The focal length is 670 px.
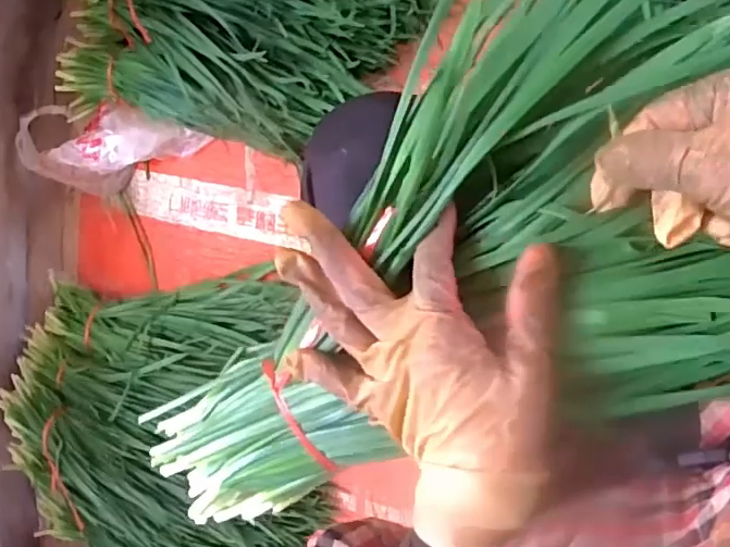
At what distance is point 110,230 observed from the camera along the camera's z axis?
993mm

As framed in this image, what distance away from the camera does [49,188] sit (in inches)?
42.15

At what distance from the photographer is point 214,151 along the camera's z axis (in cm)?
90.9

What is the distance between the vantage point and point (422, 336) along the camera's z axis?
30.8 centimetres

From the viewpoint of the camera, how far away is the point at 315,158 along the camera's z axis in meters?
0.403

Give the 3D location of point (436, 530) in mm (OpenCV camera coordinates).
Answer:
(28, 121, 300)

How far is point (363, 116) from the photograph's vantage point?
0.387 meters

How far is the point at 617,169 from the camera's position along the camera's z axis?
26.8 cm

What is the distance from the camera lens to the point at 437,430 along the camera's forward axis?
305 millimetres

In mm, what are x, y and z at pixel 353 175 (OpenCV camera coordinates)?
(-8, -56, 392)

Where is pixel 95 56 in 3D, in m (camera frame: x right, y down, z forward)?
(-0.421, -0.303, 0.901)

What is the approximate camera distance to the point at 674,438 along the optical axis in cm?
30.8

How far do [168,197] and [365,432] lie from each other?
2.285ft
